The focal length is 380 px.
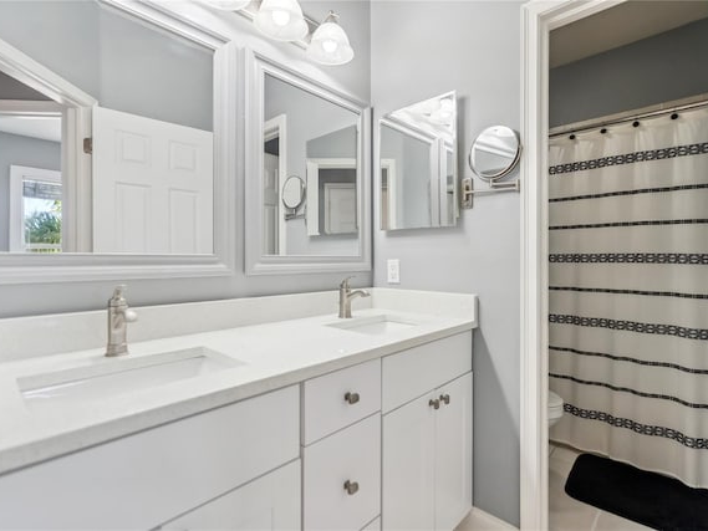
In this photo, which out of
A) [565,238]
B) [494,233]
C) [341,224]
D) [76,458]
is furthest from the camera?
[565,238]

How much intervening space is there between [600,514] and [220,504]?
1.72 m

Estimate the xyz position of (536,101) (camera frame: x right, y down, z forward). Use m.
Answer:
(0.67, -0.60, 1.37)

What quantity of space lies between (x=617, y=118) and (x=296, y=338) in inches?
83.0

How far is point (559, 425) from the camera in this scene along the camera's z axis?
2.27m

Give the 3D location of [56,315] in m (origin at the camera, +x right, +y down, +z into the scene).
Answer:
(-0.79, 0.13, 1.01)

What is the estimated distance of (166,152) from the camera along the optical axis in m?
1.23

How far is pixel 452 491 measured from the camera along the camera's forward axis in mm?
1403

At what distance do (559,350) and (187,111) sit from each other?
2336 mm

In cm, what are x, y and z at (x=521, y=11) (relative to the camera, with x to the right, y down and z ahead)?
(63, -95, 140)

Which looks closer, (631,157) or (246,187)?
(246,187)

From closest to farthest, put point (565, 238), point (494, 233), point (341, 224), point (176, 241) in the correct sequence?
point (176, 241)
point (494, 233)
point (341, 224)
point (565, 238)

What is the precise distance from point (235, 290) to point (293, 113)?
776 mm

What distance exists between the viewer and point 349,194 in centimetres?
184

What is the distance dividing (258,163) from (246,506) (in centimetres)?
112

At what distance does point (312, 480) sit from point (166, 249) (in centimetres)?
83

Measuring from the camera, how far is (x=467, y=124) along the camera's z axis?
5.13 ft

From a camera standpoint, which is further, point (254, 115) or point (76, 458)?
point (254, 115)

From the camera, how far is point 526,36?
4.54 ft

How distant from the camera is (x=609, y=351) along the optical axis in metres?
2.10

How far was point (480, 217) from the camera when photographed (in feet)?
4.99

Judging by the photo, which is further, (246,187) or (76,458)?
(246,187)

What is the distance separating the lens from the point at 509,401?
4.78 feet
